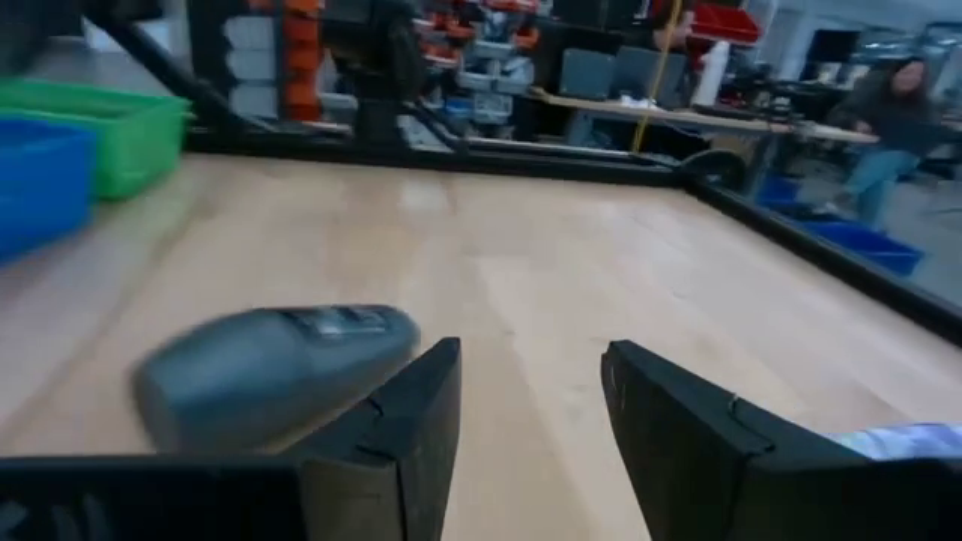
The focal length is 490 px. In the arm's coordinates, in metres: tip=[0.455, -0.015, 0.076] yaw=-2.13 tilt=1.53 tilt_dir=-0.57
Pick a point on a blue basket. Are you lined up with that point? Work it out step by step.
Blue basket: at (45, 149)
Where the gripper would land if it went straight down: below the picture
Offset right in the picture ≈ -0.245 m
Offset up in the picture ≈ 0.170 m
Picture right, in the arm's axes = (cos(yaw), sin(yaw)) = (cos(-2.13), sin(-2.13)) = (-0.531, -0.848)
Picture up, in the arm's axes = (-sin(yaw), cos(yaw)) = (0.848, -0.531)
Move = offset right × picture right + offset up × picture up = -0.245 × (-0.531, -0.848) + 0.170 × (0.848, -0.531) = (0.274, 0.117) m
New position = tip + move = (0.455, -0.015) + (0.274, 0.117) = (0.729, 0.102) m
Distance to move = √(0.274² + 0.117²) = 0.298 m
Lined up (within 0.02 m)? 0.298 ≥ 0.02, so no
